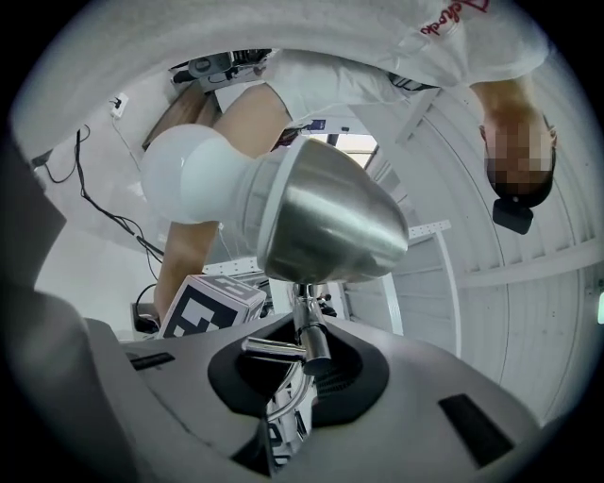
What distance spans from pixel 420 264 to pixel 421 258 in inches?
1.81

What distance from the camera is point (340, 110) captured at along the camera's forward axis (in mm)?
2489

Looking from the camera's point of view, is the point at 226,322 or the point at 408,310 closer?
the point at 226,322

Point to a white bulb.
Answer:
[188,174]

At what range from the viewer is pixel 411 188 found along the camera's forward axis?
142.8cm

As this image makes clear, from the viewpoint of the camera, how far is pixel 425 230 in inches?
22.21

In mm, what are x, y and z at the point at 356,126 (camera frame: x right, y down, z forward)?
(1379, -2909, 2919)

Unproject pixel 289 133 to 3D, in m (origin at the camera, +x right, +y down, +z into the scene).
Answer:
(-0.262, -2.213, 2.511)

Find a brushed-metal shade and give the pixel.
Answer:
(330, 212)

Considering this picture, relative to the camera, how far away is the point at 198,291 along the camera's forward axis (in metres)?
0.096

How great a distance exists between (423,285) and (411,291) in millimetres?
126

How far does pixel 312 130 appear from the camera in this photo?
2.957 meters

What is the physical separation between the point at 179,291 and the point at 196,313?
0.086 feet

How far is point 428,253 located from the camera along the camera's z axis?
25.76 inches

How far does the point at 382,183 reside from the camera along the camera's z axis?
4.874m

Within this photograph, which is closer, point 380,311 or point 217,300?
point 217,300

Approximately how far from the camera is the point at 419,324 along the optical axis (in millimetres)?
735

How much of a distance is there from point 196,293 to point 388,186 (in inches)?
234.97
